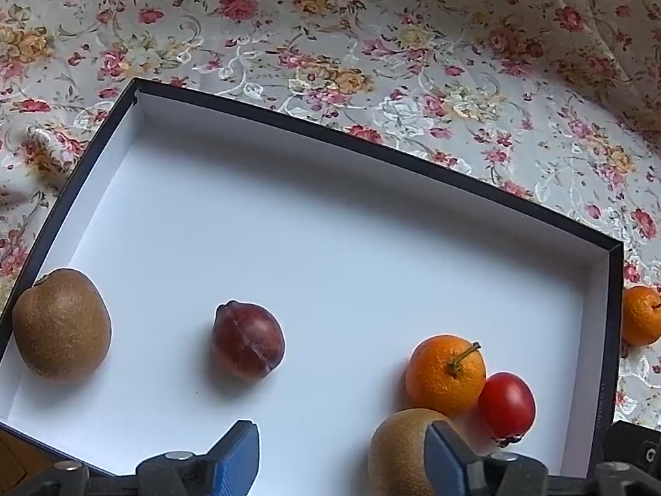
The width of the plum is 0.037 metres.
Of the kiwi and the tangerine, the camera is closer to the kiwi.
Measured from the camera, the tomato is 0.261 metres away.
